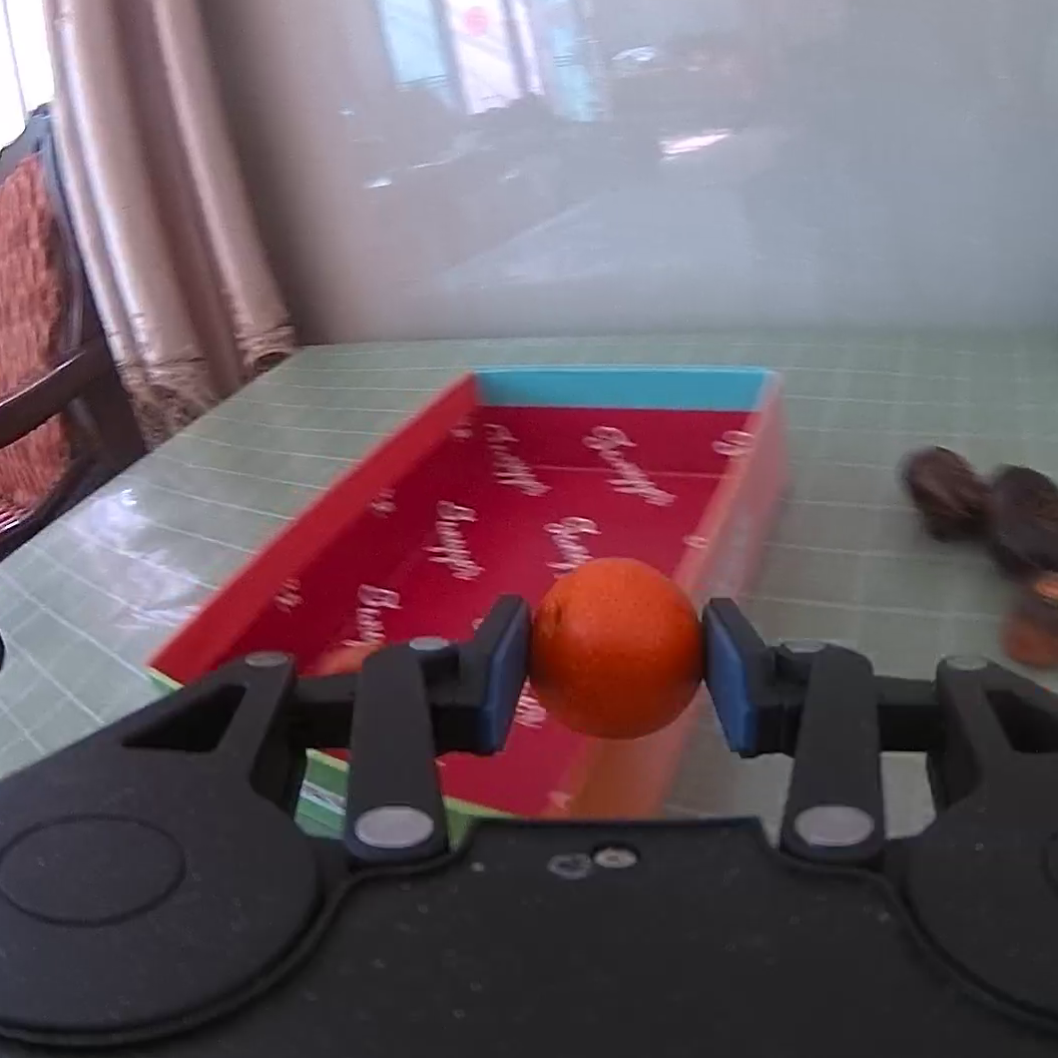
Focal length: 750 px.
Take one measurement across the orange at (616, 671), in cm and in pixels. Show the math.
Real size ≈ 3.1 cm
Endpoints: (616, 558), (616, 737)
Size in the image = 737 - 558 = 179 px
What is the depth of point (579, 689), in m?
0.117
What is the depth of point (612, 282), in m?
0.594
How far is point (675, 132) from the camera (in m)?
0.513
